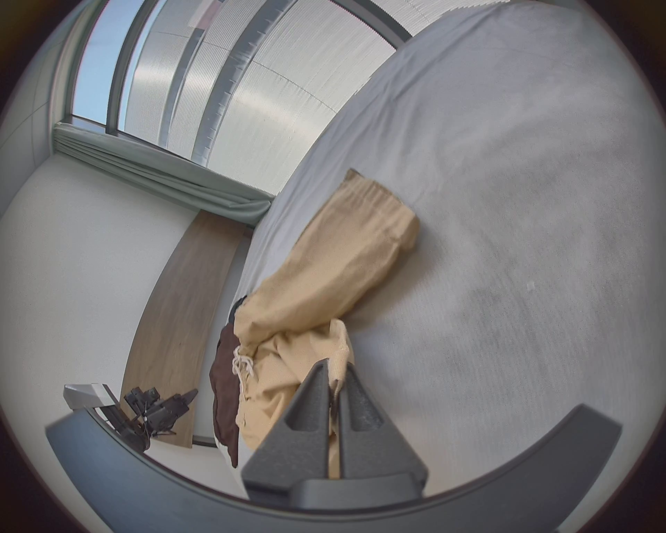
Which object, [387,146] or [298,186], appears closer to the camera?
[387,146]

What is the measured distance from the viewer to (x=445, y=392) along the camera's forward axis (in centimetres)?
8.4

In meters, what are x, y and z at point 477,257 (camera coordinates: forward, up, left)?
(0.097, 0.006, -0.095)

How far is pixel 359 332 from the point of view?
0.533 feet

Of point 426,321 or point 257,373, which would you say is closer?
point 426,321

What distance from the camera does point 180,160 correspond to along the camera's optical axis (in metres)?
0.853

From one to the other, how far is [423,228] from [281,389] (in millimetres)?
239

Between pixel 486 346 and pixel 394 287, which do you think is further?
pixel 394 287

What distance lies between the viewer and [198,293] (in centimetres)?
91.2

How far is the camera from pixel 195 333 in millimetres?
791

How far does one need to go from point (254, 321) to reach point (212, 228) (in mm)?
1241

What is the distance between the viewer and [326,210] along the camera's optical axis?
295 millimetres

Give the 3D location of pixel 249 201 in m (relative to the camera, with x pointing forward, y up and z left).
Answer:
(1.186, 0.475, 0.592)

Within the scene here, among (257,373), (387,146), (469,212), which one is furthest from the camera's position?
(257,373)

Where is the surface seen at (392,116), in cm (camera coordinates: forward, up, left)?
(26.1, 27.7, -11.3)

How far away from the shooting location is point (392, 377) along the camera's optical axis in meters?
0.118

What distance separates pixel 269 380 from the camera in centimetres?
20.8

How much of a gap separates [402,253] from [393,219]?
1.23 inches

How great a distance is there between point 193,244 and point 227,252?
0.803ft

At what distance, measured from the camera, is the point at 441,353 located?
9.8 centimetres

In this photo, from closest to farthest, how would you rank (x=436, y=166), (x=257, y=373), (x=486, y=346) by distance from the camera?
(x=486, y=346) < (x=436, y=166) < (x=257, y=373)

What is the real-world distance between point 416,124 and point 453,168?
13.0cm

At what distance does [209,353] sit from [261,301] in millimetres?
764
